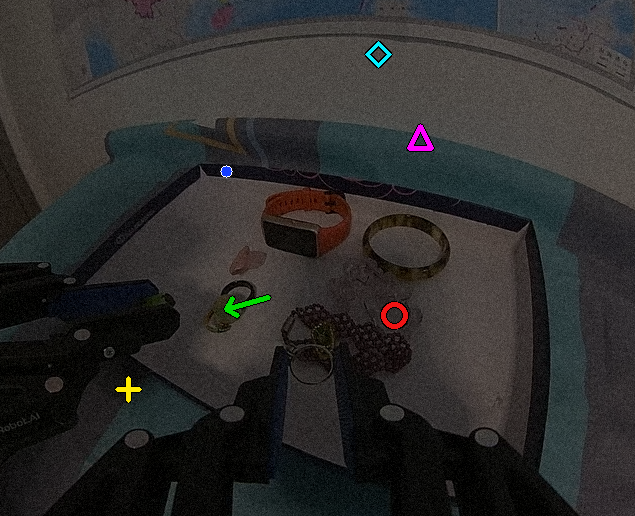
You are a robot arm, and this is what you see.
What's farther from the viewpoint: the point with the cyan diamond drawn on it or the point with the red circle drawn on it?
The point with the cyan diamond drawn on it, it's more distant.
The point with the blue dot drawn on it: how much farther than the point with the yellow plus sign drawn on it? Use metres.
I'd say 0.130 metres.
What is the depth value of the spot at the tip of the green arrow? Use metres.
The spot at the tip of the green arrow sits about 0.171 metres away.
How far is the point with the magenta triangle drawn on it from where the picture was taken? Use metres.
Roughly 0.265 metres.
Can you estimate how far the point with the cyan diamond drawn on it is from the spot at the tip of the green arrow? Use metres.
0.250 metres
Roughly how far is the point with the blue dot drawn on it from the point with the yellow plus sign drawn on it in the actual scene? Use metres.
roughly 0.208 metres
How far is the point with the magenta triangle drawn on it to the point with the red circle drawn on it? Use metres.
Roughly 0.182 metres.
